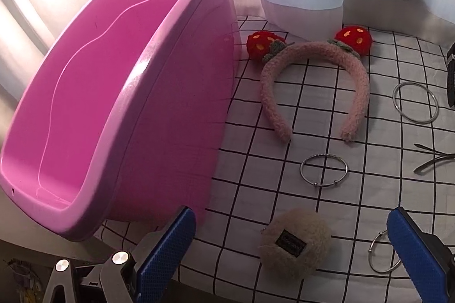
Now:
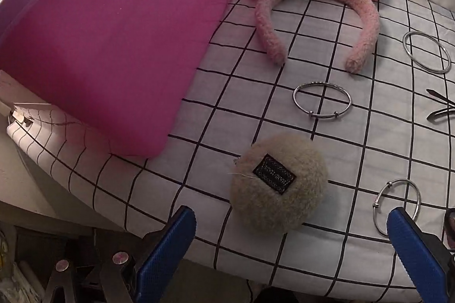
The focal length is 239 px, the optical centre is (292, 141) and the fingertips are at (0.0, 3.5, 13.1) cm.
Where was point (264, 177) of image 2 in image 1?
[284, 246]
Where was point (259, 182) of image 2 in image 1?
[281, 250]
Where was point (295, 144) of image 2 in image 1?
[304, 218]
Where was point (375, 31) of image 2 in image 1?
[365, 97]
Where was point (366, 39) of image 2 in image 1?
[357, 109]
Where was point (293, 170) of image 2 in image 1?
[304, 239]
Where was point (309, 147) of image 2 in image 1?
[314, 219]
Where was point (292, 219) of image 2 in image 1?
[306, 271]
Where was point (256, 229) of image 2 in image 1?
[281, 278]
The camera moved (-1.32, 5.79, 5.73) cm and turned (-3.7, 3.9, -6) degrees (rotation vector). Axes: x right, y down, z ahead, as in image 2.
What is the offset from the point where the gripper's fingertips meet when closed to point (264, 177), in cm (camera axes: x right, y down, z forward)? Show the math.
In image 1: (284, 246)
Lens distortion: too large to triangulate
Depth by eye ≈ 15.6 cm
Right of the camera = (x - centre x) × depth / focal length = (264 - 292) × 15.6 / 239 = -1.8 cm
Down from the camera = (y - centre y) × depth / focal length = (177 - 141) × 15.6 / 239 = 2.3 cm
Offset = (right, down, depth) - fingertips = (-1.8, 2.3, 15.6) - (0.0, 3.5, 13.1) = (-1.8, -1.2, 2.5) cm
Between the fingers? no
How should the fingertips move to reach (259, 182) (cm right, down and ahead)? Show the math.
In image 1: (281, 250)
Lens distortion: too large to triangulate
Depth by eye ≈ 15.4 cm
Right of the camera = (x - centre x) × depth / focal length = (259 - 292) × 15.4 / 239 = -2.1 cm
Down from the camera = (y - centre y) × depth / focal length = (182 - 141) × 15.4 / 239 = 2.6 cm
Offset = (right, down, depth) - fingertips = (-2.1, 2.6, 15.4) - (0.0, 3.5, 13.1) = (-2.1, -0.9, 2.3) cm
Between the fingers? no
